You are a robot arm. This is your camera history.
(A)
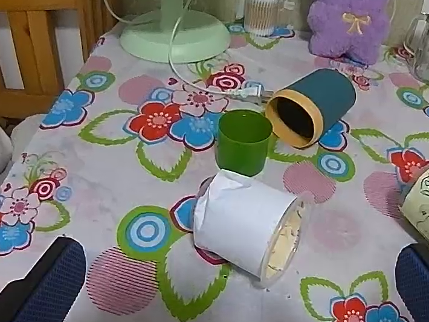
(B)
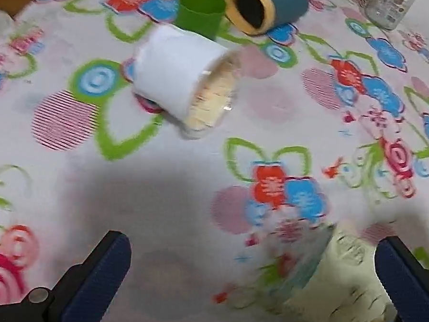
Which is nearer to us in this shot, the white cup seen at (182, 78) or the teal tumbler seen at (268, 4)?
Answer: the white cup
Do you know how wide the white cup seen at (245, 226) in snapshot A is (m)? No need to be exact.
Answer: about 0.06 m
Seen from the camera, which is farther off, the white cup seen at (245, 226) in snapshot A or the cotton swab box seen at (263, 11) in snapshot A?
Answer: the cotton swab box
